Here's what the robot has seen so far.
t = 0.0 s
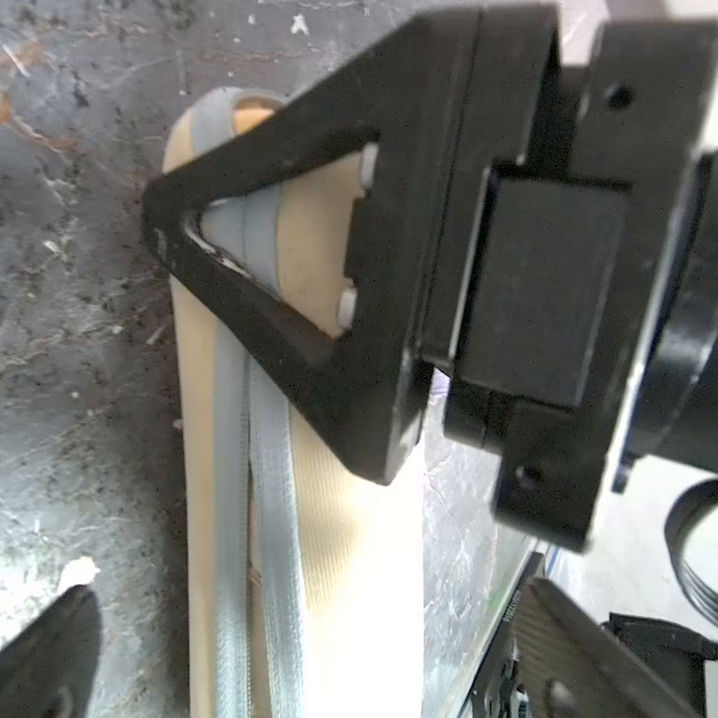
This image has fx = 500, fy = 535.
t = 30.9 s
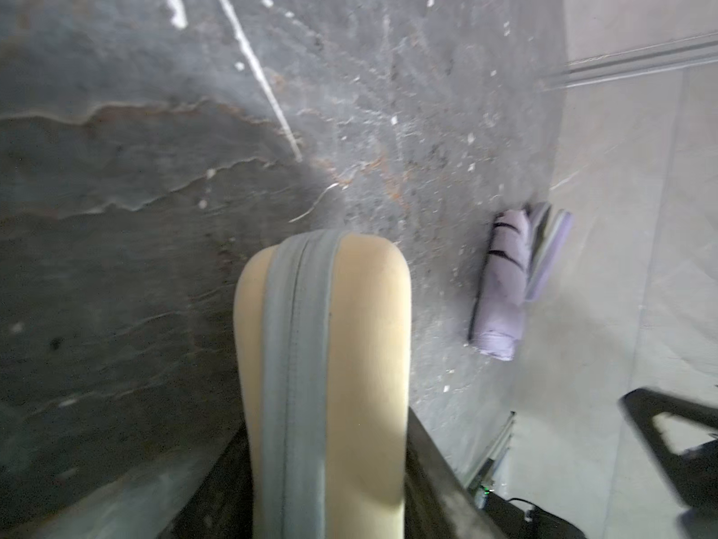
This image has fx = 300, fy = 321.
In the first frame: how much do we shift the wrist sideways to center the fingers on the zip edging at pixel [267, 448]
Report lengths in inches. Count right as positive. -0.4
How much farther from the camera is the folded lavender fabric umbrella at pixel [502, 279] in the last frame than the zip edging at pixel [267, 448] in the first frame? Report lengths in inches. 8.7
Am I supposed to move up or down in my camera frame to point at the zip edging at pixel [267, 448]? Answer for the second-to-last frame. up
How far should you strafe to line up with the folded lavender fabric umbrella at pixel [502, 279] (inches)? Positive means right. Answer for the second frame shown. +7.5
